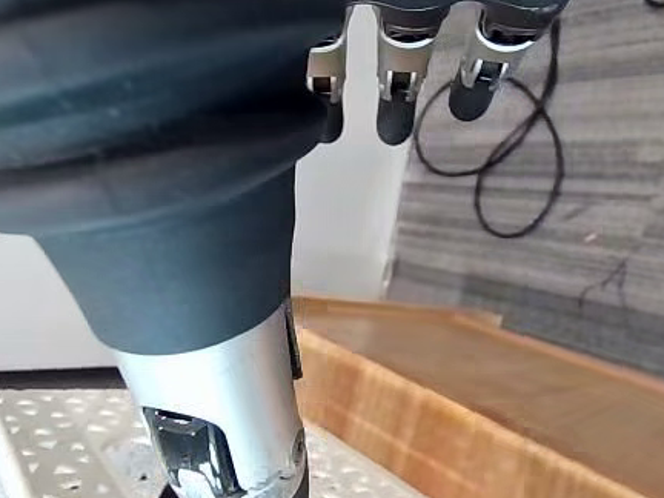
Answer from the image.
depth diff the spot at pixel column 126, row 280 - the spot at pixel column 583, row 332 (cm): -52.5
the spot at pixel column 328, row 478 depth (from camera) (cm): 21.2
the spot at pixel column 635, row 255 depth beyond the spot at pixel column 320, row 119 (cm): 49.3
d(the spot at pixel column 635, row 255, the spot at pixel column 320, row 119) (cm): 60.9
